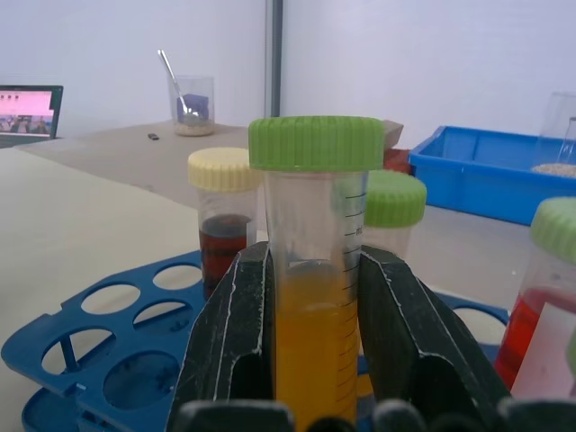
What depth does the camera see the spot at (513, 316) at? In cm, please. About 12.9 cm.
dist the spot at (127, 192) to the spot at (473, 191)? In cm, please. They're about 38.2 cm apart.
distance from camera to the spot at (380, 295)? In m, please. Close to 0.077 m.
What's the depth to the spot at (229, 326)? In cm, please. The camera is 6.0 cm from the spot at (229, 326).
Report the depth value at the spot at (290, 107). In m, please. It's about 0.950 m away.
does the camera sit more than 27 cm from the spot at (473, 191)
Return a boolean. True
